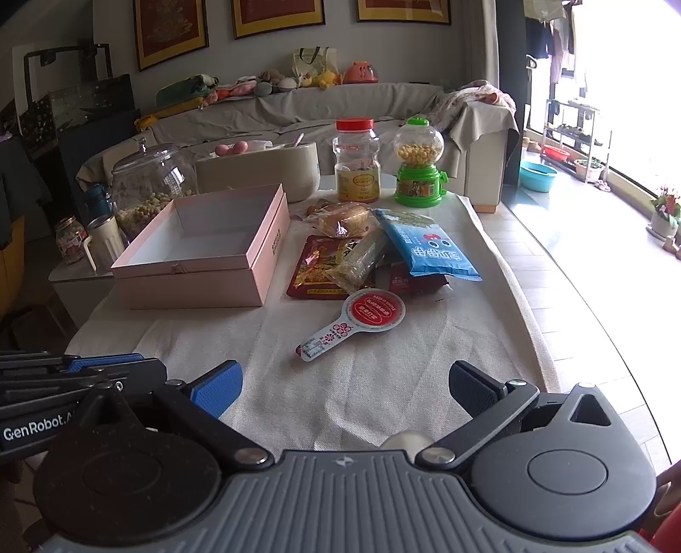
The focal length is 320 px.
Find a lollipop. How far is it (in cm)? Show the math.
Position in the image: (357, 320)
Edge pixels: (313, 334), (401, 299)
Span in pixels = sqrt((401 - 313)^2 + (334 - 299)^2) = 95 px
Physical span ≈ 9.3 cm
Depth = focal length * physical span / span in pixels = 320 * 9.3 / 95 = 31.3 cm
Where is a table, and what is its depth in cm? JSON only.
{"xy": [502, 272], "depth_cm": 33.7}
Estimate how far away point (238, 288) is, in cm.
32.8
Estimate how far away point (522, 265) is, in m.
1.289
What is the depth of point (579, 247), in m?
1.400
